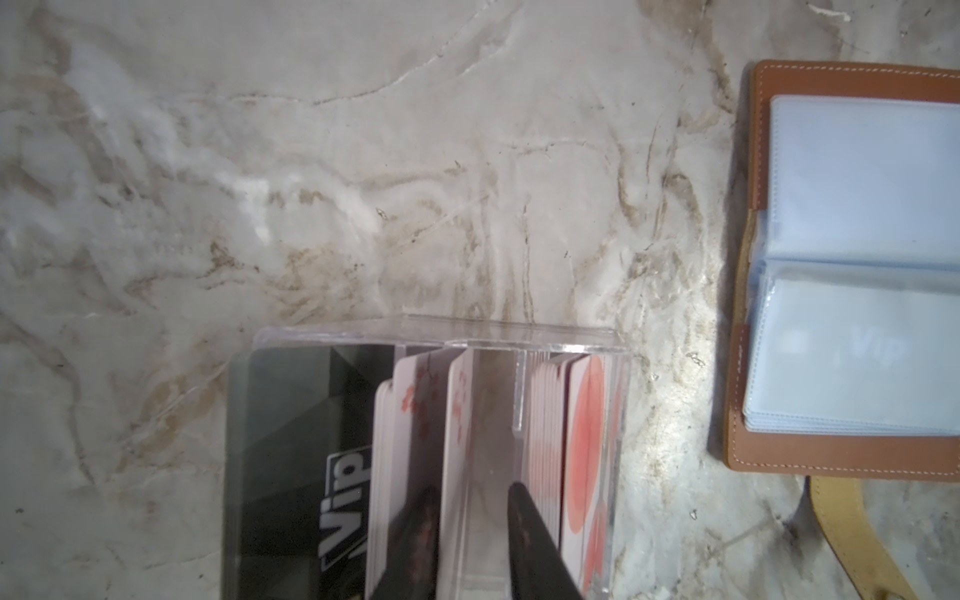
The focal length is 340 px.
How much more must the gripper move forward for its fingers to be level with the tan card holder at pixel (x=851, y=261)? Approximately 66 millimeters.
Find the gripper displacement, left-right and up-down in the camera view, that aligns it with the tan card holder at pixel (x=851, y=261). Translate 152 millimeters to the right and 46 millimeters up.
left or right to line up w/ the dark Vip card at pixel (x=291, y=441)? The dark Vip card at pixel (x=291, y=441)? left.
Up or down in my own frame, to aim at the dark Vip card at pixel (x=291, y=441)? Move up in the image.
